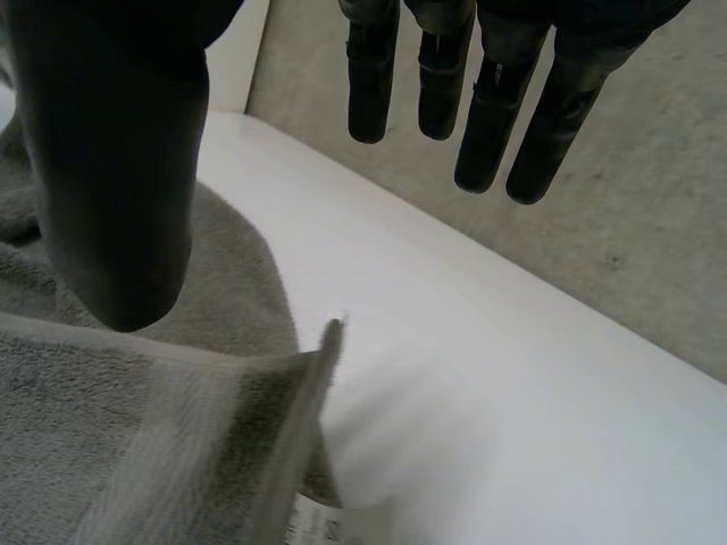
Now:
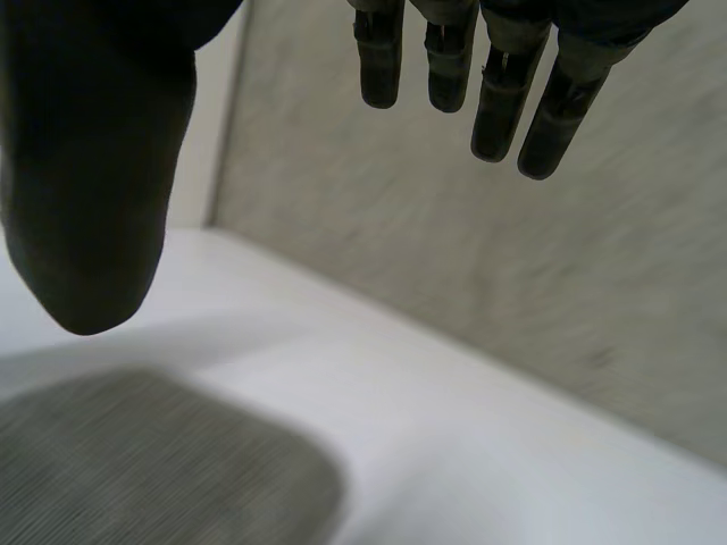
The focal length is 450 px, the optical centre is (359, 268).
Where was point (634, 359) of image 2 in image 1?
[640, 267]
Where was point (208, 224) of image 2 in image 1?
[245, 112]
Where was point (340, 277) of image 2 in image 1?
[369, 175]
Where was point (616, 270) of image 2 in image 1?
[638, 181]
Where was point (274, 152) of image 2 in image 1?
[313, 44]
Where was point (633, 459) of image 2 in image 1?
[622, 351]
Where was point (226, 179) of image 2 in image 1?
[262, 71]
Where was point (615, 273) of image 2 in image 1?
[636, 184]
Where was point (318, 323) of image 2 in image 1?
[347, 211]
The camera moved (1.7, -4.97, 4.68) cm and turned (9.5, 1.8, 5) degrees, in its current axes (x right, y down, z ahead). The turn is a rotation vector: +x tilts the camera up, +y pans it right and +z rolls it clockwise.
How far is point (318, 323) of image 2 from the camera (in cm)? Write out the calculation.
Same point in image 1: (347, 211)
Lens distortion: small
With the camera's turn undone = (347, 211) rotated by (-9.5, -1.8, -5) degrees = (331, 288)
Parallax in y = 288 - 323 = -35 px
Pixels from centre = 288 - 268 = 20 px
Depth = (focal length × move down - pixels from centre × move ahead) / parallax = (450 × (-4.97) - 20 × 4.68) / (-35) = (-2236.5 - 93.6) / (-35) = -2330.1 / (-35) = 66.6 cm
